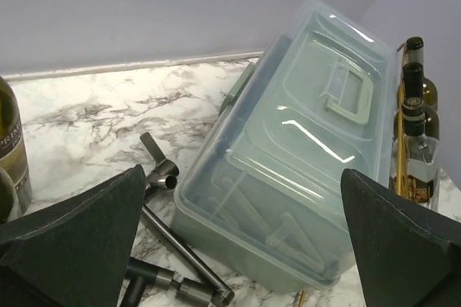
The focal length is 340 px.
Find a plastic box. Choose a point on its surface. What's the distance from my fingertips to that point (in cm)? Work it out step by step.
Where the fingertips would meet: pixel (242, 176), depth ≈ 14.9 cm
Plastic box: pixel (308, 114), depth ≈ 38.3 cm
Forward = object depth − fingertip depth = 38.3 − 14.9 = 23.4 cm
Right of the fingertips ≈ 6.3 cm
Down from the fingertips ≈ -4.1 cm
Straight-line distance = √(forward² + right² + down²) = √(23.4² + 6.3² + (-4.1)²) = 24.6 cm
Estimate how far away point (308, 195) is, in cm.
32.2
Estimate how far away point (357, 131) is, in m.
0.404
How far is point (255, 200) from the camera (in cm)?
33.5
